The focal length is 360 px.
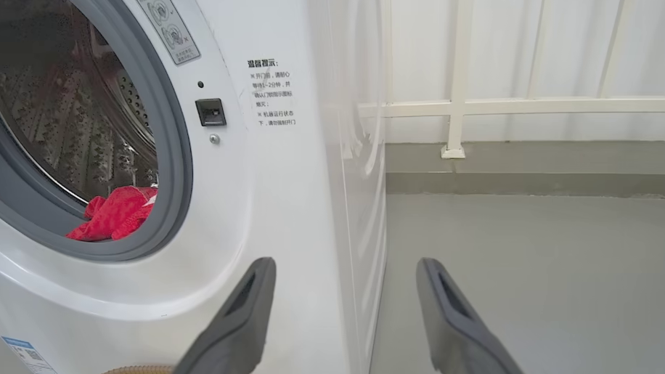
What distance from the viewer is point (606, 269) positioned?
0.756 meters

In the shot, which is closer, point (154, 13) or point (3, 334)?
point (154, 13)

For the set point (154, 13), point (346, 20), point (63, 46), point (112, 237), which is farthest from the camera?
point (63, 46)

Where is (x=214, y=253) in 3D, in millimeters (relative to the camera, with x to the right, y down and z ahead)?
(-128, 71, 377)

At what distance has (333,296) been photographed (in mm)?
347

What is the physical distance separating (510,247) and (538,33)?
63.3 cm

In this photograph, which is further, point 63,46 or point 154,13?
point 63,46

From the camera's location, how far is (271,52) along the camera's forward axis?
0.258 meters

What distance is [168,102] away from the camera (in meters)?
0.310

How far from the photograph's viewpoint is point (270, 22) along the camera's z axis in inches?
9.83

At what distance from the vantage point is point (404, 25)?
115.2 centimetres

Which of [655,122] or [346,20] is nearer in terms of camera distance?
[346,20]

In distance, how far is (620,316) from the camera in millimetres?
632

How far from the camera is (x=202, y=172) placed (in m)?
0.337

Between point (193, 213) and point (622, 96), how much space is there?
1.265 m

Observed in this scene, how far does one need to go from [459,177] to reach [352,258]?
81.4cm

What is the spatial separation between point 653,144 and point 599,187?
340mm

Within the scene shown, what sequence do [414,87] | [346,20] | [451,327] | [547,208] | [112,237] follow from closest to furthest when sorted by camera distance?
[451,327] < [346,20] < [112,237] < [547,208] < [414,87]

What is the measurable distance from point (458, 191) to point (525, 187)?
19.3 cm

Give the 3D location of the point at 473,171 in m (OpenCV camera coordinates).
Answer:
(0.428, -0.046, 1.100)

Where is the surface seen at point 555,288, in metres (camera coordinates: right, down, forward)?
(0.469, 0.212, 0.719)

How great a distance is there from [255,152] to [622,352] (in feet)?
2.283

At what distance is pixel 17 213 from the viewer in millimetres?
423
